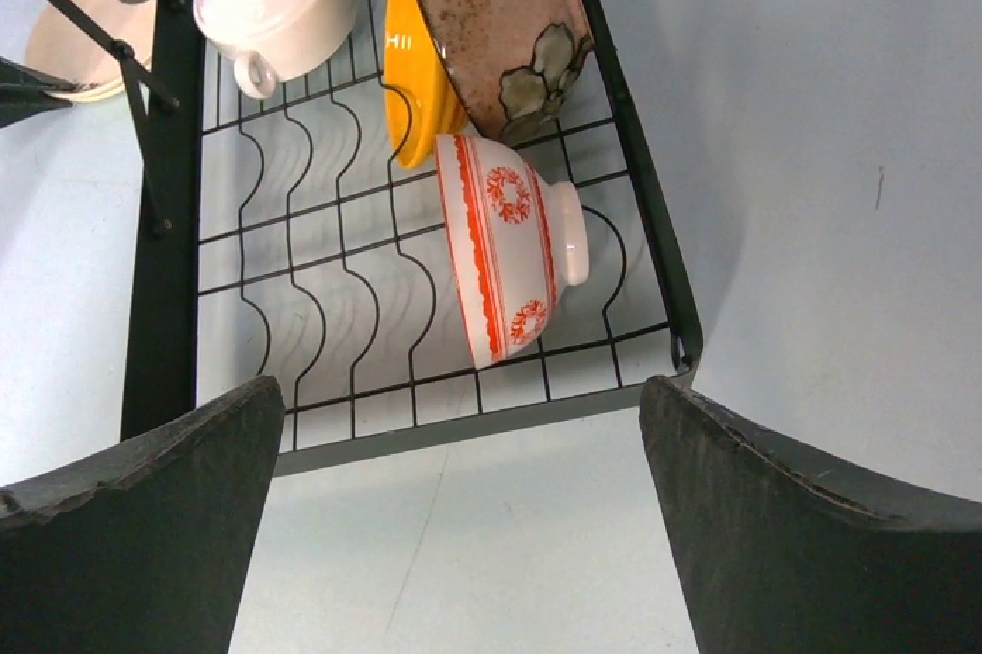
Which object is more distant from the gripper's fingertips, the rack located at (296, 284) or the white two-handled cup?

The white two-handled cup

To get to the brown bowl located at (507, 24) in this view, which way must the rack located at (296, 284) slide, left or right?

Right

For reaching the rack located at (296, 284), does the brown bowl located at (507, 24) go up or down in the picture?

Down

